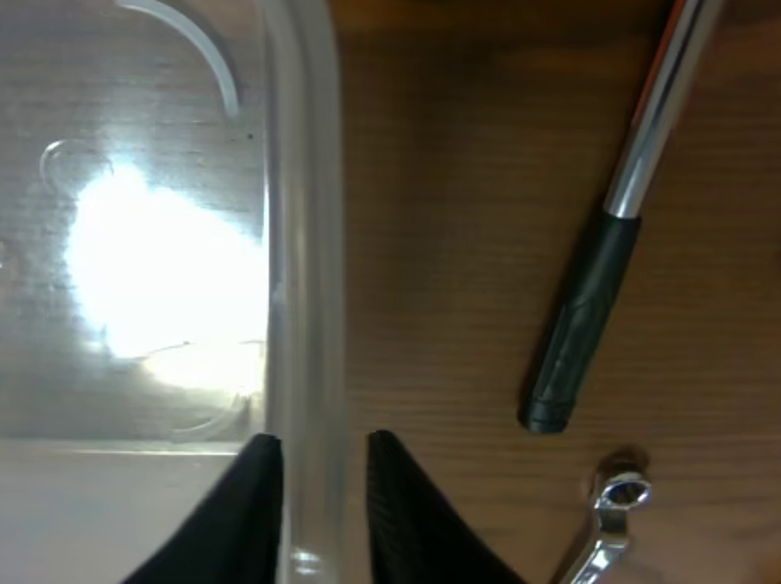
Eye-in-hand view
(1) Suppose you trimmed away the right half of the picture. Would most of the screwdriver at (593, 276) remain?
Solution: no
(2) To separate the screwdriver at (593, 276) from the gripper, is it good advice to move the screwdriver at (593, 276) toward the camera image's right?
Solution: yes
